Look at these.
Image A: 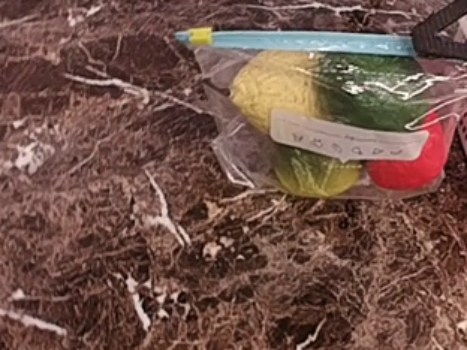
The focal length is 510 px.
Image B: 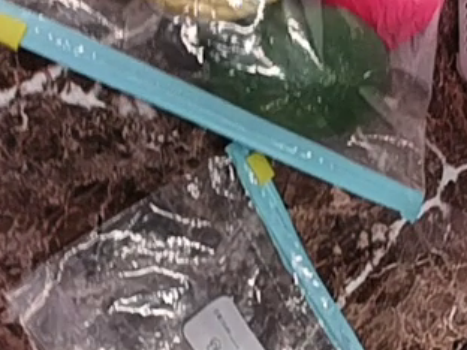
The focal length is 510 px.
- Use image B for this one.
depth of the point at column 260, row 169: 23.5 cm
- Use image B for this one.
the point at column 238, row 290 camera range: 23.2 cm
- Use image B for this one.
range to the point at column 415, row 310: 28.5 cm
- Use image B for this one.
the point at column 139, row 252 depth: 21.3 cm
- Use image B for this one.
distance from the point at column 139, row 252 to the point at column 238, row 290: 5.0 cm
